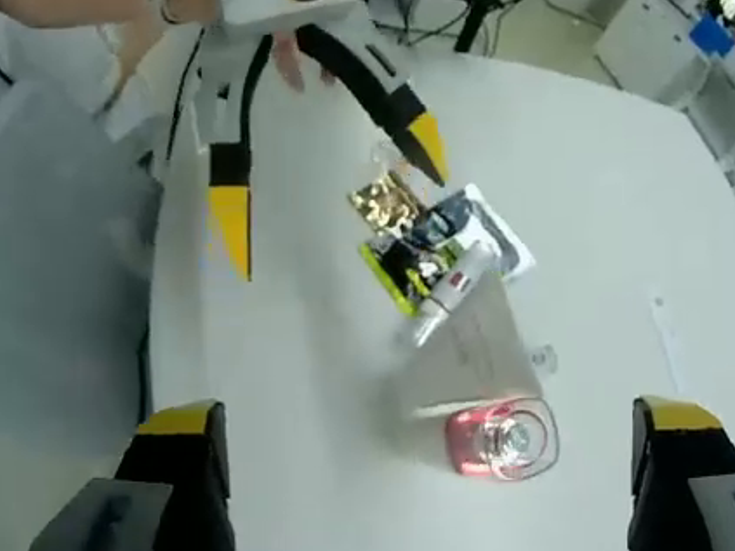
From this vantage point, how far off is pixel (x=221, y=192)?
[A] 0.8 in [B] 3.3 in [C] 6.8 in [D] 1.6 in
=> C
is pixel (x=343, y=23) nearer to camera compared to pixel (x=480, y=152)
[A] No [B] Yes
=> B
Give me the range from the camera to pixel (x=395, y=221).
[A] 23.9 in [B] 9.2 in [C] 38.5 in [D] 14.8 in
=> D
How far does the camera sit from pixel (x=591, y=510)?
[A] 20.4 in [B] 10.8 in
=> B
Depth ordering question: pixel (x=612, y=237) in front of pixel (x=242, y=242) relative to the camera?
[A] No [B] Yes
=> A
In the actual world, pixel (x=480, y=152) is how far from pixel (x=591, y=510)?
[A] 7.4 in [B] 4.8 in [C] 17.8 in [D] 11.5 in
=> C
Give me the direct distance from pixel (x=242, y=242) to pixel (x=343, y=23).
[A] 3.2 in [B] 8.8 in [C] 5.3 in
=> C
